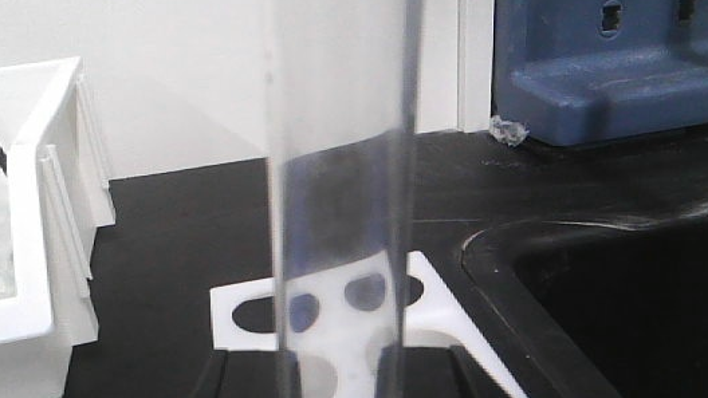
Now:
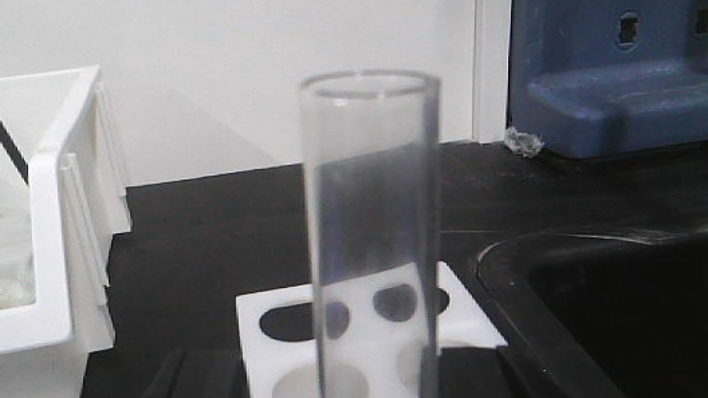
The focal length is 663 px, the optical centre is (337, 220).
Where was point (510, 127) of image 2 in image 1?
[494, 116]
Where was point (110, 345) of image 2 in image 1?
[94, 337]
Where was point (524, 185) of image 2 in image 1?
[509, 173]
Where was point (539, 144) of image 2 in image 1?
[523, 132]
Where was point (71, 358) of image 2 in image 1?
[53, 351]
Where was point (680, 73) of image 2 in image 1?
[662, 60]
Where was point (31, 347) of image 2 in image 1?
[12, 341]
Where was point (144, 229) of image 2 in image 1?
[128, 222]
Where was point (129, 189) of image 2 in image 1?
[112, 182]
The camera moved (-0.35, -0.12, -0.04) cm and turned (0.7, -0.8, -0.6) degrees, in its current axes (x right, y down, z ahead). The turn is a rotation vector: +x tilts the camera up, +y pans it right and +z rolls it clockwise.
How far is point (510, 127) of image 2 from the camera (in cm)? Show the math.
In image 1: (494, 116)
Lens distortion: small
With the camera's turn undone = (494, 116) rotated by (-0.7, 0.8, 0.6) degrees = (505, 126)
Shift in x = 505 - 510 = -5 px, too small to triangulate
Depth ≈ 55.7 cm
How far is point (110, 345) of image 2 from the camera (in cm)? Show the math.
In image 1: (94, 337)
Lens distortion: small
With the camera's turn undone = (94, 337) rotated by (-0.7, 0.8, 0.6) degrees = (103, 342)
Shift in x = 103 - 110 = -7 px, too small to triangulate
Depth ≈ 34.4 cm
